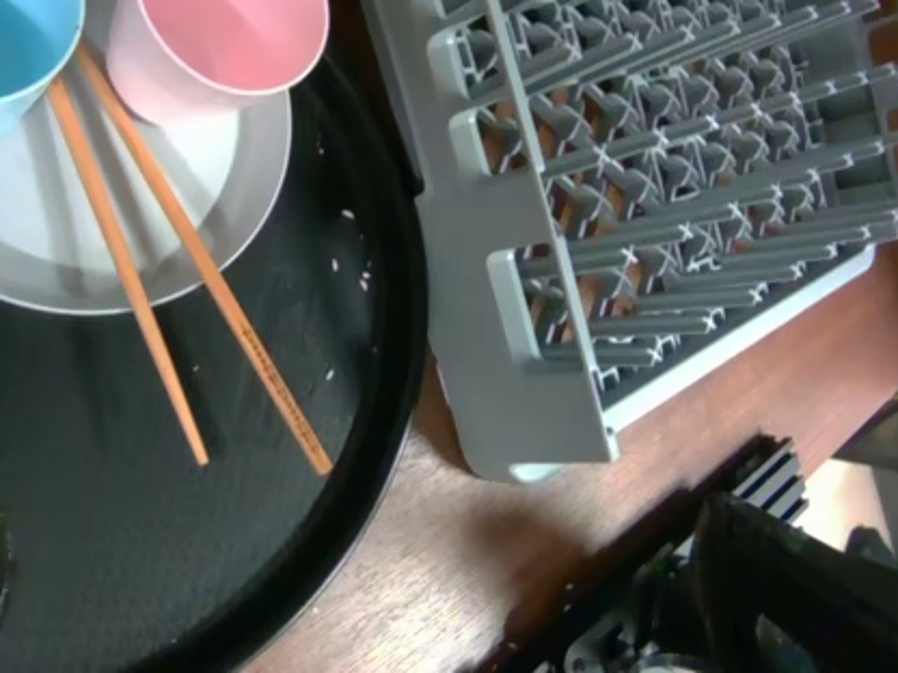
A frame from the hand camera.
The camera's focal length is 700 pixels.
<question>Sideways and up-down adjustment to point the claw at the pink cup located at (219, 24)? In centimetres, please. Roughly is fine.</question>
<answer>6 centimeters left, 4 centimeters up</answer>
